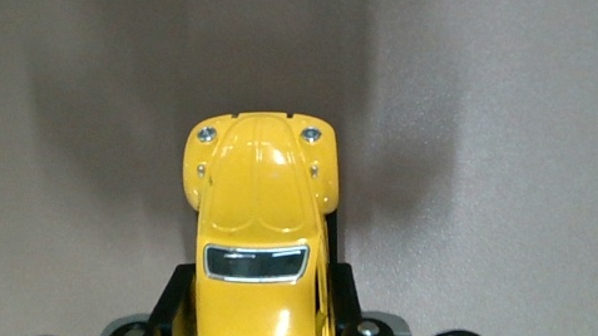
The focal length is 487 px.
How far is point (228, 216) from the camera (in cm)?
13.1
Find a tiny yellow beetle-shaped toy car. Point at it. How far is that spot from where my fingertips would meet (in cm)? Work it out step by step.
Where the fingertips would meet: at (264, 286), depth ≈ 16.4 cm
Tiny yellow beetle-shaped toy car: at (261, 259), depth ≈ 12.8 cm
Ahead = object depth - fingertip depth = 12.8 - 16.4 = -3.6 cm
Right of the fingertips ≈ 0.2 cm
Down from the fingertips ≈ -2.0 cm
Total distance = √(ahead² + right² + down²) = √((-3.6)² + 0.2² + (-2.0)²) = 4.1 cm
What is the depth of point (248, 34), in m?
0.15
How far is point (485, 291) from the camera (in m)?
0.16
